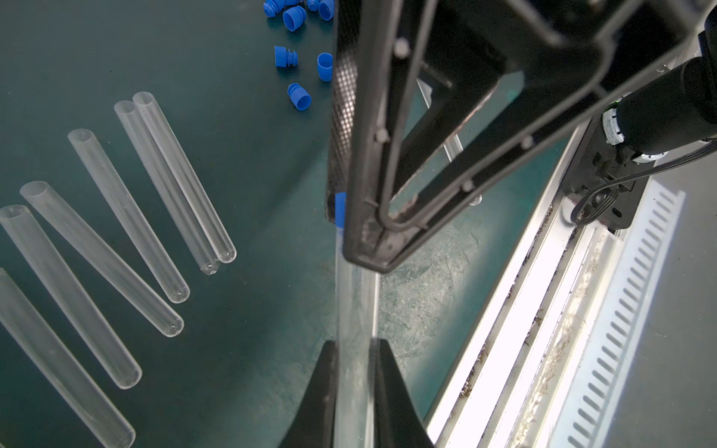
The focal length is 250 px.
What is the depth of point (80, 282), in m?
0.181
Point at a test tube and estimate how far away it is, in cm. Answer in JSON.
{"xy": [90, 314], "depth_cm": 17.7}
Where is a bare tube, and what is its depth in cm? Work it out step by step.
Location: (143, 98)
Opposite edges: (140, 92), (231, 261)
Size in pixels = √((231 - 140)² + (261 - 92)²) = 192 px
Physical size ≈ 15.9 cm
Depth = focal length · physical size / size in pixels = 250 · 15.9 / 192 = 20.7 cm
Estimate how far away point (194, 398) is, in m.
0.176
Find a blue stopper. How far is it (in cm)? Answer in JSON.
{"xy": [300, 97], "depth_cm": 21.9}
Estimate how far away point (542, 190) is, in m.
0.244
